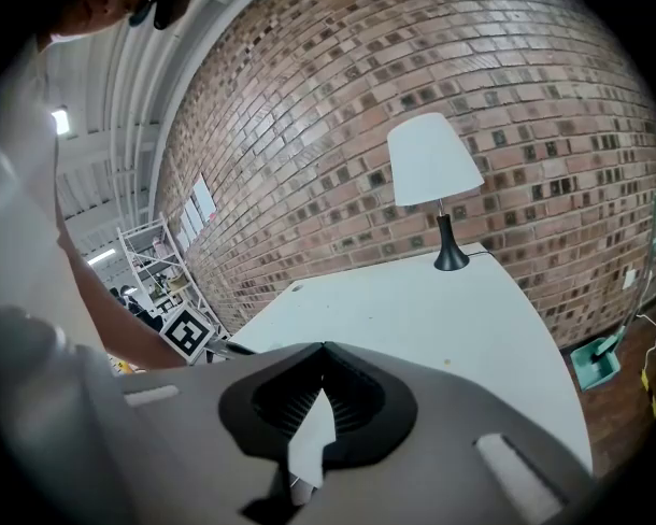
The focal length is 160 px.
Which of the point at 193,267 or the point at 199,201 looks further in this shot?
the point at 193,267

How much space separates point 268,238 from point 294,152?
438 mm

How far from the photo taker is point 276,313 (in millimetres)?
566

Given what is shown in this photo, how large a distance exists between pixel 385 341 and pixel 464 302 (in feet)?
0.562

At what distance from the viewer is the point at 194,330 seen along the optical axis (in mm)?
187

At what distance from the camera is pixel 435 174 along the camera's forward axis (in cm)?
26.0

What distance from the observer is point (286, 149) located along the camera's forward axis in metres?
0.562

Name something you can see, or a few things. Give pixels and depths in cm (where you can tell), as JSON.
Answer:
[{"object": "brick wall", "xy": [516, 86]}, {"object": "lamp", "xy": [435, 168], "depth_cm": 25.6}]

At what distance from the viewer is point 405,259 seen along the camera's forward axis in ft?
1.770

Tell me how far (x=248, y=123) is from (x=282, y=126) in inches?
8.39

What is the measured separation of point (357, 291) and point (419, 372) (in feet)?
1.402

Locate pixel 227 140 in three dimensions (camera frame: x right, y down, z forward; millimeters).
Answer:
(-529, -653, 657)

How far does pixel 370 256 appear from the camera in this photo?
611mm

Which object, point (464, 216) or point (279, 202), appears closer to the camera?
point (464, 216)

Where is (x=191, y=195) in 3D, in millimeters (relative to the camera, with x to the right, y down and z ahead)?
(-1084, -543, 1011)

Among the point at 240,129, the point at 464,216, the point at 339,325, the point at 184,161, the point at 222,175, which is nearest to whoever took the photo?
the point at 339,325

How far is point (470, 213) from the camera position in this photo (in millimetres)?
396

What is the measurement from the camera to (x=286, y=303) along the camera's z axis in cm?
61.7
